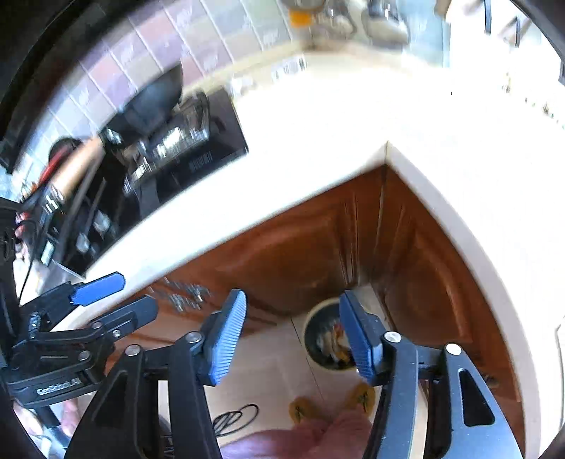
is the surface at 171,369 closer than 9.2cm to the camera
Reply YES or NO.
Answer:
YES
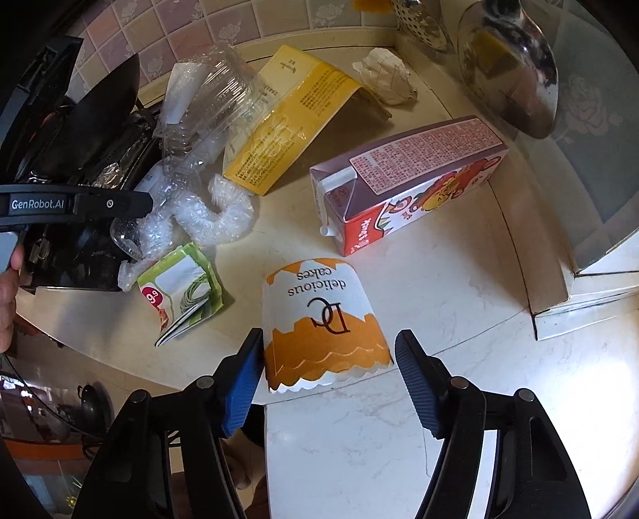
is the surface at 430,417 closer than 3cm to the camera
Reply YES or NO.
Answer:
NO
